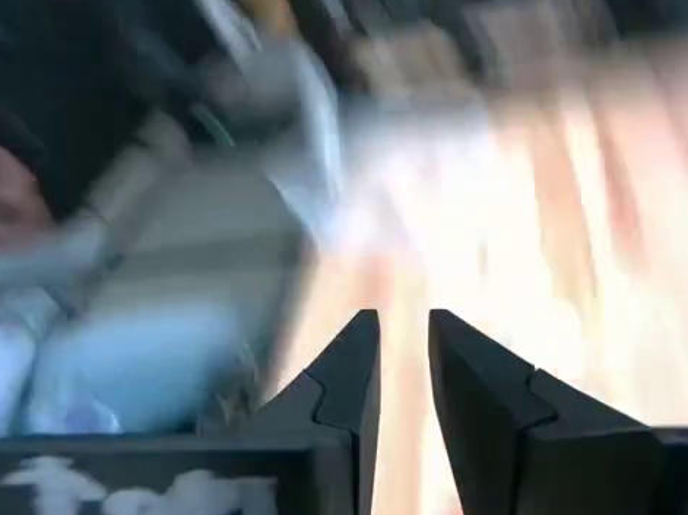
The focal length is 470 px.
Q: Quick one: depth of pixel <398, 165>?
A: 0.590 metres.
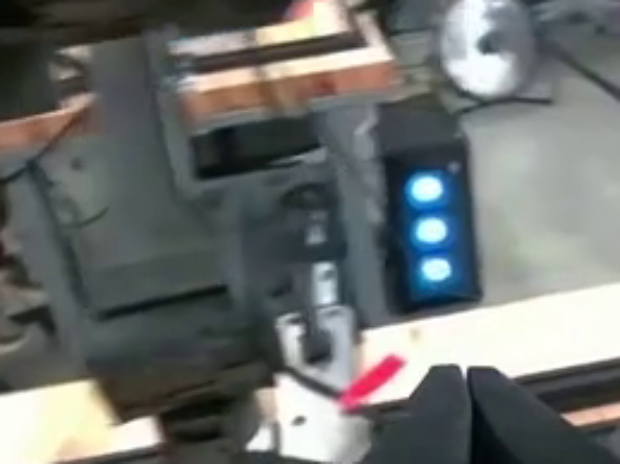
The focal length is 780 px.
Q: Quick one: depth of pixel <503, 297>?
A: 2.193 metres.
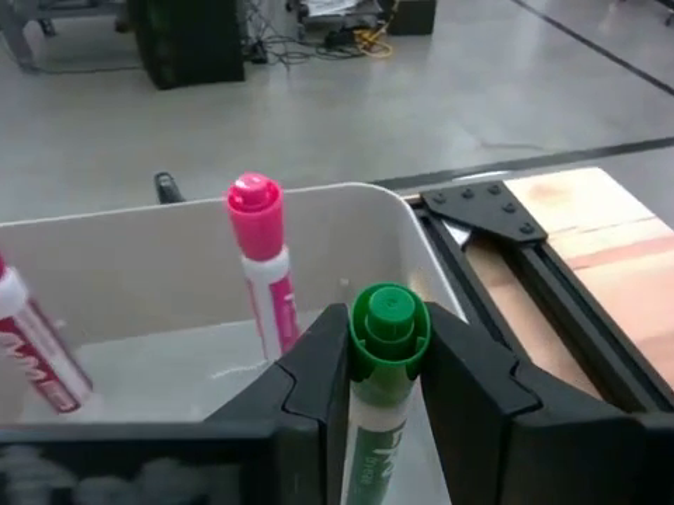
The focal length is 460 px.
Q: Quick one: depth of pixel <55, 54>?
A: 2.640 metres.
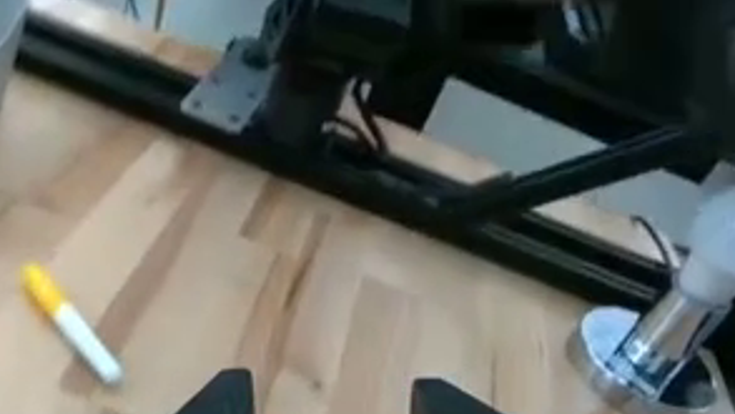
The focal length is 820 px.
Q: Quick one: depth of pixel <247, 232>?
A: 0.538 metres.
